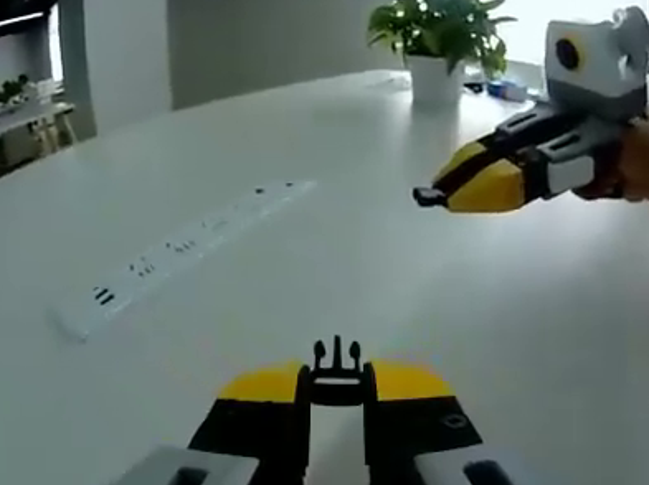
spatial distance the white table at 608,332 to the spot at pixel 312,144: 0.458 m
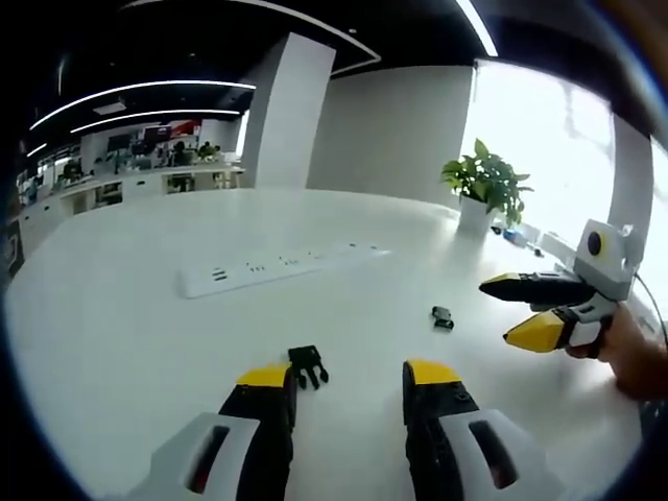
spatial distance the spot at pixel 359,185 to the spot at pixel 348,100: 1.255 m
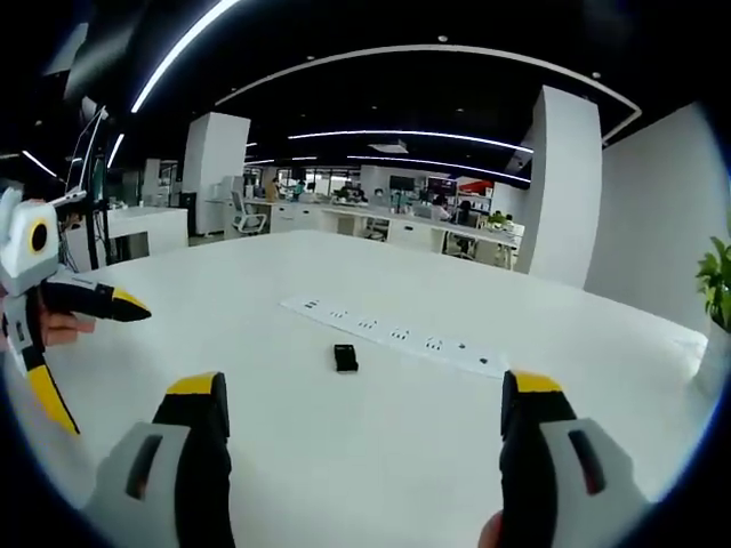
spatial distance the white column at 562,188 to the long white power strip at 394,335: 2.289 m
